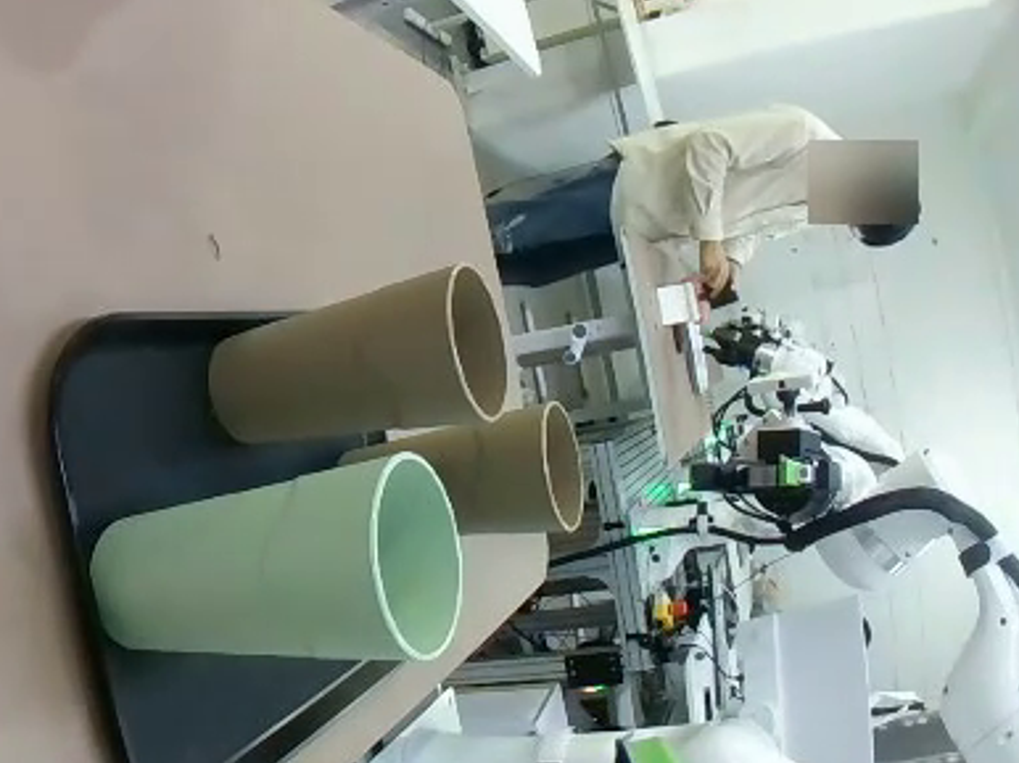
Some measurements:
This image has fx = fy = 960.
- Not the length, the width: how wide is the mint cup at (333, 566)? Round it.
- 3 in
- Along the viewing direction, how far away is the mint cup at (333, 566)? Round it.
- 14 in
